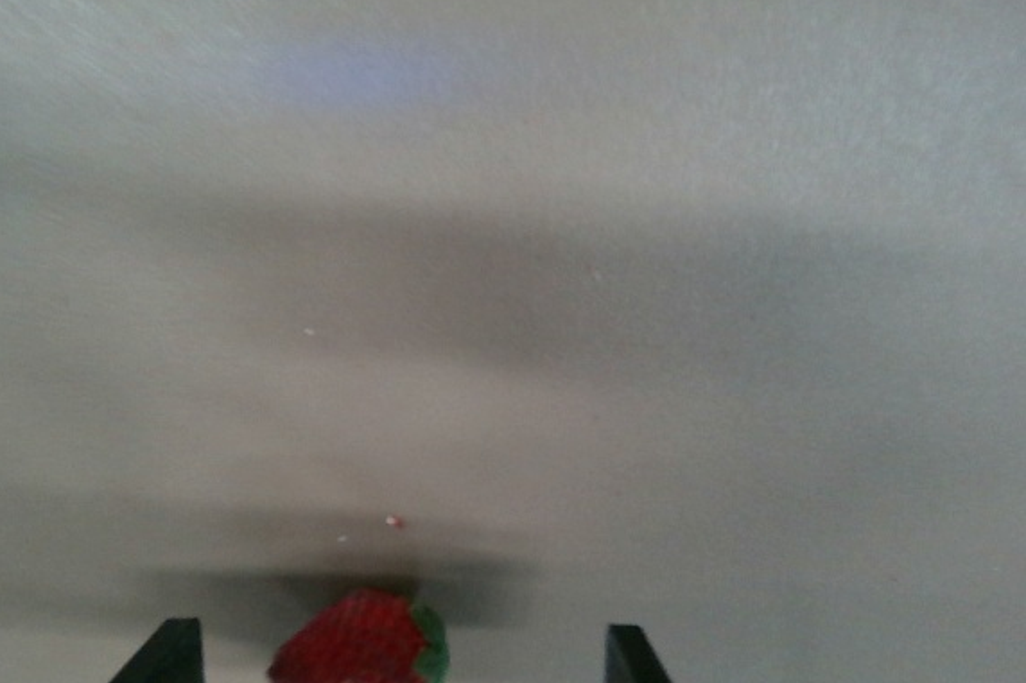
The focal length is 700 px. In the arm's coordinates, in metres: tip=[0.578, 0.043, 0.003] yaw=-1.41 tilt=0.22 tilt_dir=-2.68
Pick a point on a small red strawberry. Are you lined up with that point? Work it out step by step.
Small red strawberry: pixel (366, 664)
Where the gripper would land: (410, 637)
Gap right in the picture ≈ -0.009 m
Gap up in the picture ≈ 0.006 m (measured parallel to the ground, though from here the point appears below the landing spot)
Picture right, in the arm's axes = (cos(yaw), sin(yaw)) = (cos(-1.41), sin(-1.41)) = (0.160, -0.987)
Picture up, in the arm's axes = (-sin(yaw), cos(yaw)) = (0.987, 0.160)
Move = gap right × picture right + gap up × picture up = -0.009 × (0.160, -0.987) + 0.006 × (0.987, 0.160) = (0.004, 0.010) m
Target = tip + move = (0.578, 0.043) + (0.004, 0.010) = (0.582, 0.053) m
Length of the move = √(0.004² + 0.010²) = 0.011 m
Lined up (within 0.02 m)? 0.011 < 0.02, so yes
